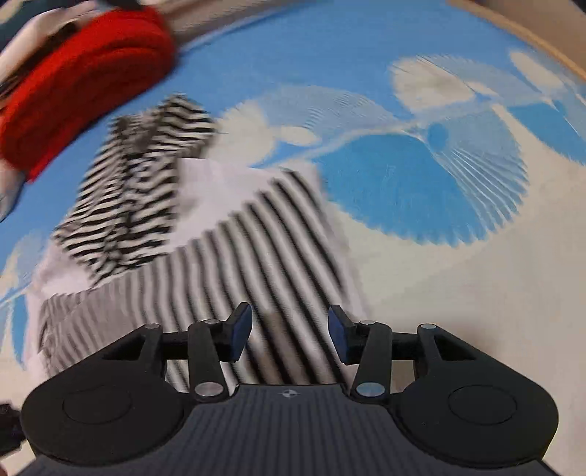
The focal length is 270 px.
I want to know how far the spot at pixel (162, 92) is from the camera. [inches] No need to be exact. 19 inches
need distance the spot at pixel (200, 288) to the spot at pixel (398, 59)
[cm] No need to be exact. 43 centimetres
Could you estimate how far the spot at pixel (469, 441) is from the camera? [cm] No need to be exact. 3 centimetres
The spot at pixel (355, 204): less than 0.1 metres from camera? Nope
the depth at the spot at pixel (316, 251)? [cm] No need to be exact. 21 centimetres
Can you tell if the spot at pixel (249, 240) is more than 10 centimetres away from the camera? Yep
